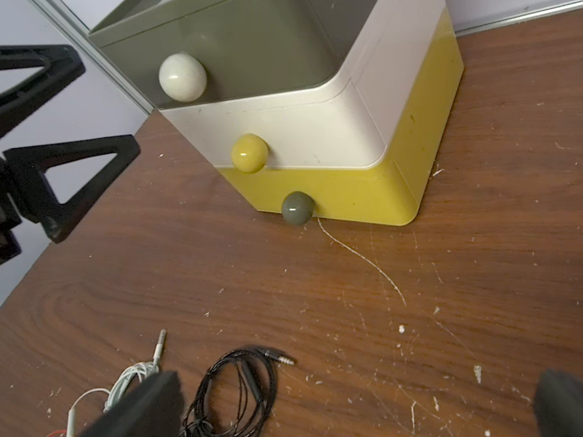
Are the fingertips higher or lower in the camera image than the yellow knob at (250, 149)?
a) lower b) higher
a
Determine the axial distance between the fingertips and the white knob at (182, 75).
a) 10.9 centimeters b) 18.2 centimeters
b
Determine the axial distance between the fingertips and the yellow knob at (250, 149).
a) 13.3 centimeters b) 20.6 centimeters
b
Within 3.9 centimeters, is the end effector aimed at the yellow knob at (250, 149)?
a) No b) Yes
a
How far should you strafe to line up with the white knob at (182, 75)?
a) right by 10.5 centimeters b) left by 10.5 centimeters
b
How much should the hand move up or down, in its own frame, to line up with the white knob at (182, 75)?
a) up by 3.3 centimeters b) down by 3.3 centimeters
a
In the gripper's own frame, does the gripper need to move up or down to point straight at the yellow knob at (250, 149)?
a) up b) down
b
